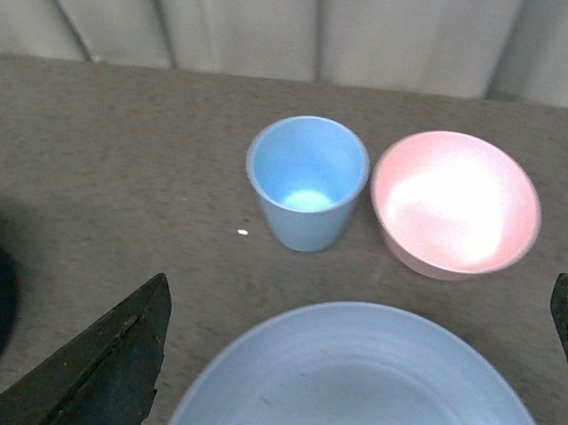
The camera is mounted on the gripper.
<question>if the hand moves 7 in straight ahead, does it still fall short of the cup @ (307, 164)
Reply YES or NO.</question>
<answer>YES</answer>
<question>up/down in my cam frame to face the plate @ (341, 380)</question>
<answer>Needs to go down.</answer>
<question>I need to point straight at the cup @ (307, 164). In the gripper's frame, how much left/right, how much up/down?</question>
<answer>The alignment correction needed for the cup @ (307, 164) in the gripper frame is 0.5 in to the left and 3.7 in down.</answer>
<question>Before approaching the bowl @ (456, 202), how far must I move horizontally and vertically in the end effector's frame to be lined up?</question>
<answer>The in-plane displacement from the gripper axis to the bowl @ (456, 202) amounts to 4.3 in to the right and 5.3 in down.</answer>
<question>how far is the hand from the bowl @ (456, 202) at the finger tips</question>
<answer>11.9 in.</answer>
